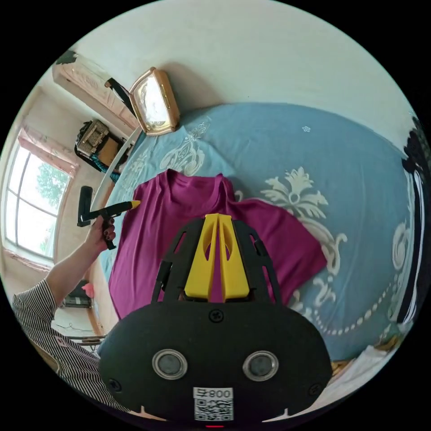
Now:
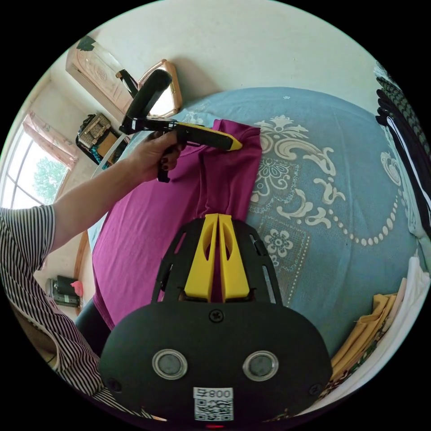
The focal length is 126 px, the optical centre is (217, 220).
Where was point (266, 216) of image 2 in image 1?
hidden
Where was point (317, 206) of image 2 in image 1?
[307, 306]
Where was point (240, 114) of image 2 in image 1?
[248, 156]
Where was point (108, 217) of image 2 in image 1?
[119, 255]
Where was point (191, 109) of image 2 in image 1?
[190, 129]
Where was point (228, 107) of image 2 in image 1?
[234, 139]
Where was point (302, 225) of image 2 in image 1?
hidden
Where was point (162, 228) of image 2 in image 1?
hidden
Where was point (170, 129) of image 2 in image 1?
moved
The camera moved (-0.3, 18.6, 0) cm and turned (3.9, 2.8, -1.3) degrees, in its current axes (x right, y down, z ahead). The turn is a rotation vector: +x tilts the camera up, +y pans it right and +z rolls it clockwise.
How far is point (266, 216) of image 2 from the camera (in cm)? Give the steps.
Match in image 1: hidden, so can't triangulate
Depth by eye ≈ 17.9 cm
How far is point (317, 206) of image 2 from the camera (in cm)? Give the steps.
Match in image 1: (307, 306)
Lens distortion: too large to triangulate
Depth by eye ≈ 15.2 cm
